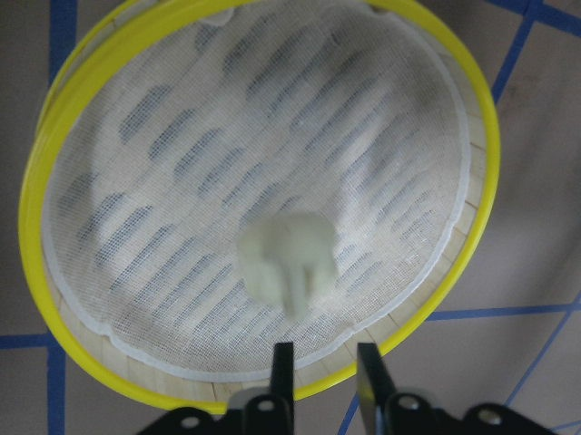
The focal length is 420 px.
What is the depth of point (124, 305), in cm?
21.4
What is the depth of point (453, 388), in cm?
44.4
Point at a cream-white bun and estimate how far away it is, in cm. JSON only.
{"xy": [290, 259], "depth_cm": 22.0}
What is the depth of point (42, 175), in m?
0.14
